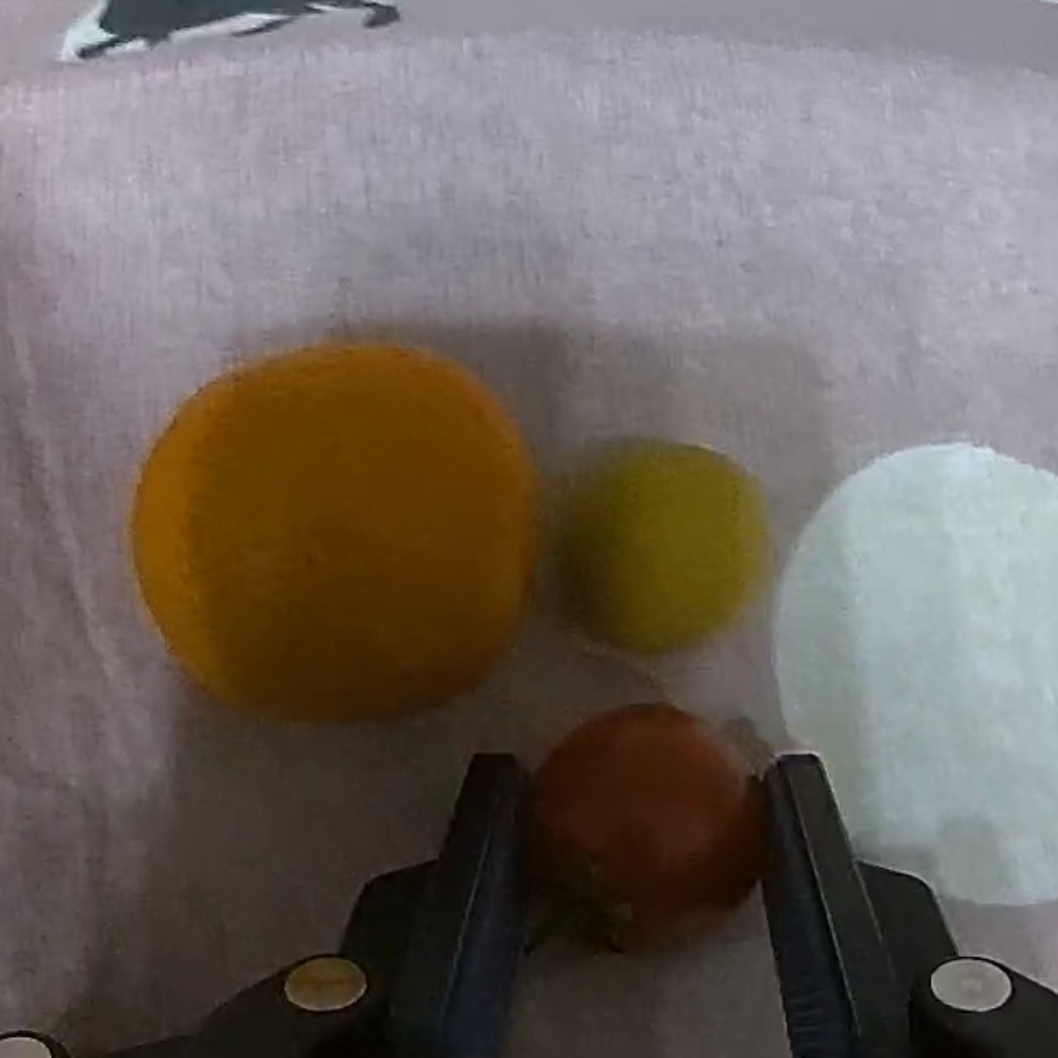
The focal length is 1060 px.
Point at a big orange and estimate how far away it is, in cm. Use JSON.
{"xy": [330, 535], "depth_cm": 9.9}
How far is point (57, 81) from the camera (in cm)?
13.1
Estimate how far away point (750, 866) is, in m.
0.113
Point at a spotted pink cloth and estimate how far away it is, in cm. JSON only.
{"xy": [829, 201], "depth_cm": 16.4}
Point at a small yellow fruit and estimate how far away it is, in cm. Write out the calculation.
Pixel: (666, 544)
Endpoints: (660, 441), (660, 655)
Apparent span = 655 - 441 = 214 px
True span ≈ 2.7 cm
Distance = focal length · true span / apparent span = 1060 · 2.7 / 214 = 13.4 cm
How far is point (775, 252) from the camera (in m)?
0.163
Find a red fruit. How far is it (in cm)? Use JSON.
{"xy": [647, 827], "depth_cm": 10.9}
